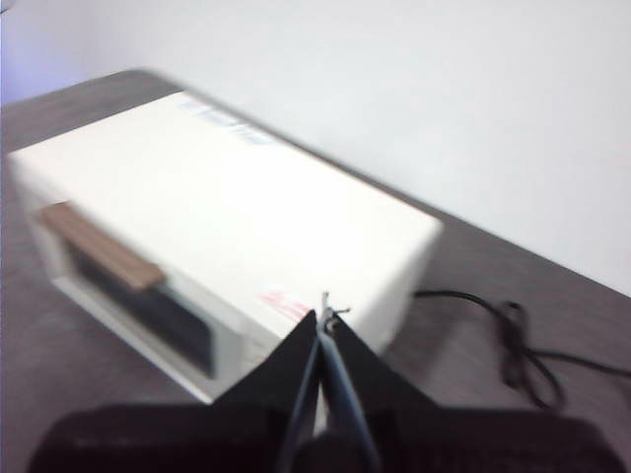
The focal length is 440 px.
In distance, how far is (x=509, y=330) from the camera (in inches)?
22.93

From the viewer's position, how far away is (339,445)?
0.09 metres

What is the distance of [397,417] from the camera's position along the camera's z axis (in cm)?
5.8

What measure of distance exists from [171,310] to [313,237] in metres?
0.14

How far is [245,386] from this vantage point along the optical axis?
85 mm

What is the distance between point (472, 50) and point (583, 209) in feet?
0.93

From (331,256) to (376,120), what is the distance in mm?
476

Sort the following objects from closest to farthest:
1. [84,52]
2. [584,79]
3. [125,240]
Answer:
[125,240]
[584,79]
[84,52]

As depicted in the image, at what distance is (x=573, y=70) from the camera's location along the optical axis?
58.0cm

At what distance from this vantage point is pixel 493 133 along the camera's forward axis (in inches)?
26.71

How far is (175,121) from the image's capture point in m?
0.49

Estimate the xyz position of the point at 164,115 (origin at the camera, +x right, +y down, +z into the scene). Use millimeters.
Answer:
(-178, -133, 499)

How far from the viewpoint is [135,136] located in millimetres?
460

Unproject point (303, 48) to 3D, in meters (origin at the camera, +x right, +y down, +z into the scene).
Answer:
(-0.036, -0.330, 0.790)

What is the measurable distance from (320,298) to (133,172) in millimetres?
220

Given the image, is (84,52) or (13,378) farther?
(84,52)

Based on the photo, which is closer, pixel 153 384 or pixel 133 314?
pixel 133 314

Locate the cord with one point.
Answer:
(513, 345)
